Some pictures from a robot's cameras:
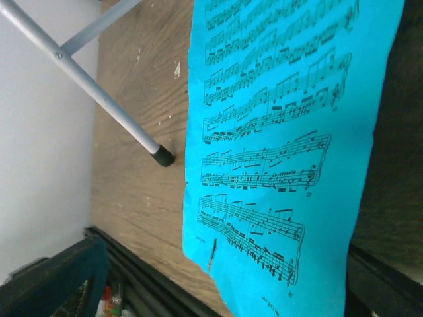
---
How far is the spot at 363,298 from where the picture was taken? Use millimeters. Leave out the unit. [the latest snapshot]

70

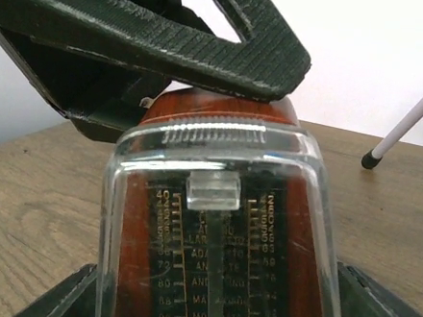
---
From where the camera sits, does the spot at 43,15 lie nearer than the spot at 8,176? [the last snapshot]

Yep.

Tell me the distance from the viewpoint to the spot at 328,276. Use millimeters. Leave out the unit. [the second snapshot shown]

76

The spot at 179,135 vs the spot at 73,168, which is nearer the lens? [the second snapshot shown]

spot at 179,135

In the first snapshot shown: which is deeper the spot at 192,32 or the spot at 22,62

spot at 22,62

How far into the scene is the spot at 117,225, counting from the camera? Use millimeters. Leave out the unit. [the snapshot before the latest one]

493

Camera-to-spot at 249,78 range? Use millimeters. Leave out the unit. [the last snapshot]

86

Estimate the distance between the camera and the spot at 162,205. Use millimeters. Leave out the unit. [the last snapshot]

74

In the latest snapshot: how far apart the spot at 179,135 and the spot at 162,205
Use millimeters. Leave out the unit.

15

